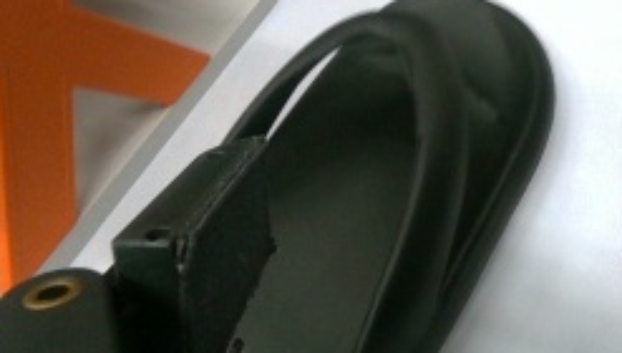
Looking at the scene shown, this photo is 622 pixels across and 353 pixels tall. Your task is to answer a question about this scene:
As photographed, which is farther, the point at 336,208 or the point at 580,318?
the point at 336,208

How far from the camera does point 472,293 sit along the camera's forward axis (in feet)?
0.69

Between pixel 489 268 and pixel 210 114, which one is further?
pixel 210 114

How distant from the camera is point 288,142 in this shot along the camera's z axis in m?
0.25

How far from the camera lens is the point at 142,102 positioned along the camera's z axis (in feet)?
0.98

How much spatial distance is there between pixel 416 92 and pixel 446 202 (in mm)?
43

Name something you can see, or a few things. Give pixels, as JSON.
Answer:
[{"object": "sandal", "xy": [406, 99]}]

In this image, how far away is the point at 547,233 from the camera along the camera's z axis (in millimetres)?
217

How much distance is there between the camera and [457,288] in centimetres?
18.9

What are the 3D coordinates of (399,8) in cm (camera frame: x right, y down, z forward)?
(4.6, -8.8, 28.0)

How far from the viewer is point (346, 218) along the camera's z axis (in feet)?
0.73

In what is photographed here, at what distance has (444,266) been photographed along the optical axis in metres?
0.18

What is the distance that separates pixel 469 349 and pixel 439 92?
0.10m

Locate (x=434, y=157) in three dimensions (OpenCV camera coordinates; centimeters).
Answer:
(4.2, -0.6, 18.4)

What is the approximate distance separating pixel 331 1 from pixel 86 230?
18.5 centimetres

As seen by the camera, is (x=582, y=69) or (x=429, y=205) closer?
(x=429, y=205)

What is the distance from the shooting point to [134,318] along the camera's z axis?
2.82 inches

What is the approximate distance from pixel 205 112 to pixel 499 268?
0.558 feet
